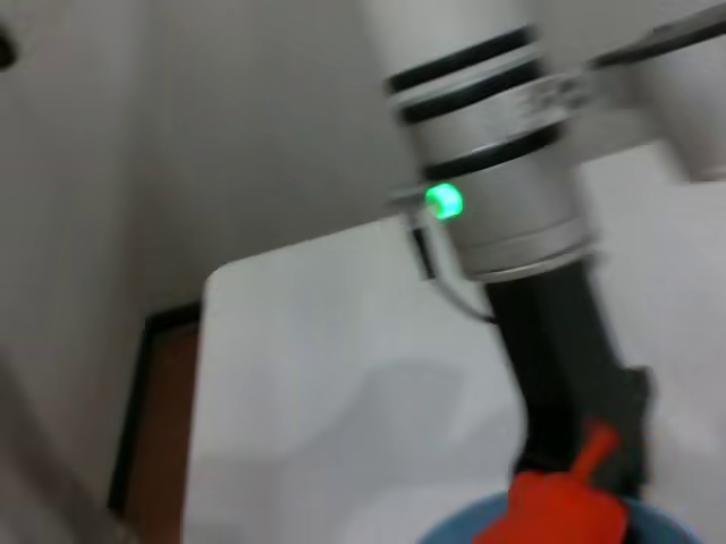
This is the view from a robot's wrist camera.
Give me the depth of the surface at (207,351).
(A) 61.5cm (B) 91.2cm
Answer: A
does the surface at (332,279) sit closer to the lens than the surface at (191,122) does
(A) Yes (B) No
Answer: A
distance camera the surface at (203,423)
(A) 12.7cm (B) 110.5cm (C) 53.7cm (D) 26.1cm
Answer: C
